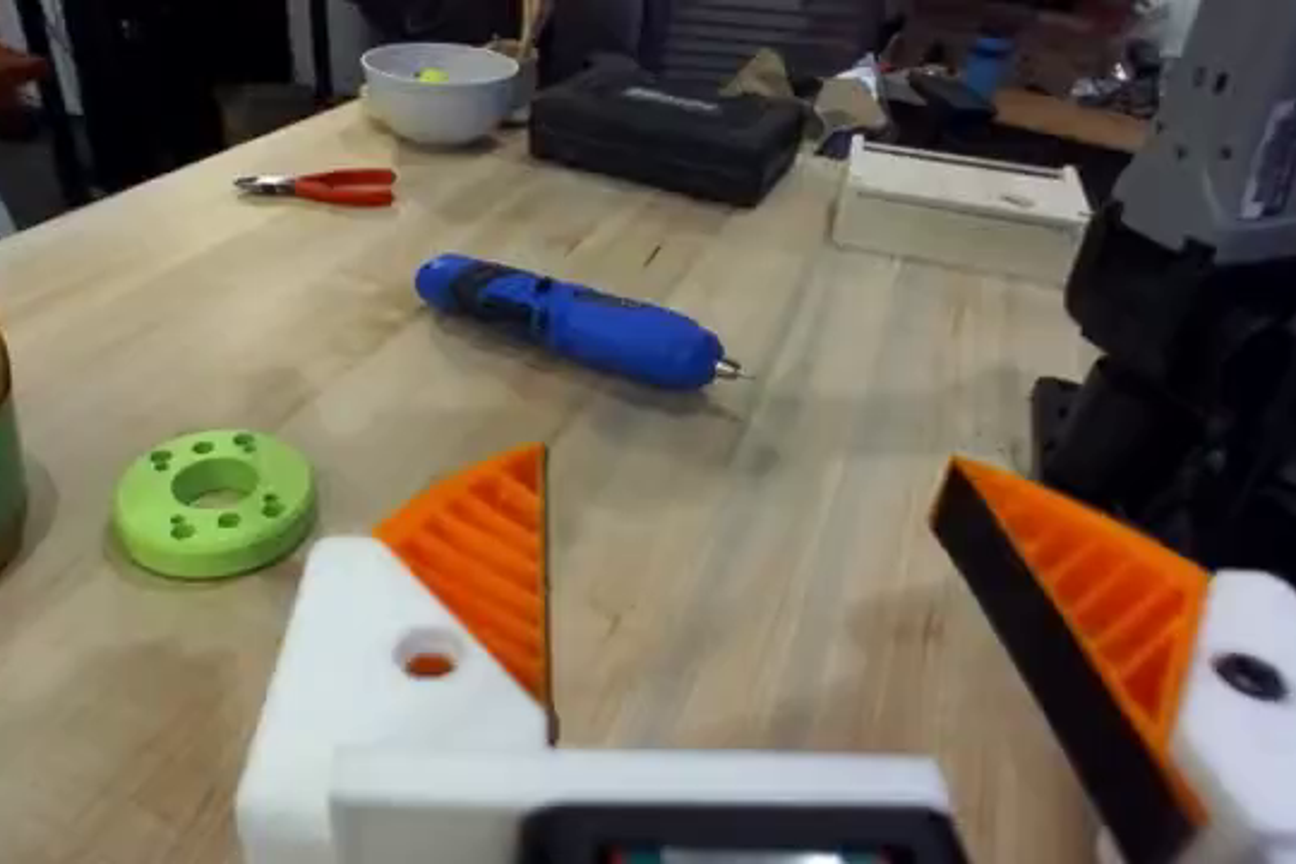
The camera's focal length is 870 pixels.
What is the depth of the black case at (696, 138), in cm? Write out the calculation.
Real size ≈ 24.7 cm
Edges: (534, 105), (793, 159)
Size in pixels = √((793 - 534)² + (159 - 105)²) = 265 px
Distance = focal length × real size / size in pixels = 870 × 24.7 / 265 = 81.1 cm
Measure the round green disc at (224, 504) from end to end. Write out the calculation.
Real size ≈ 8.4 cm
Edges: (116, 504), (313, 504)
Size in pixels = 313 - 116 = 197 px
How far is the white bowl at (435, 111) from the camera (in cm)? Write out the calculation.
Real size ≈ 13.5 cm
Edges: (368, 94), (512, 94)
Size in pixels = 512 - 368 = 144 px
Distance = focal length × real size / size in pixels = 870 × 13.5 / 144 = 81.6 cm
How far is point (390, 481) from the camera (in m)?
0.44
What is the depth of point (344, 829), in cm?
10.6
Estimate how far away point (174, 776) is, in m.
0.30
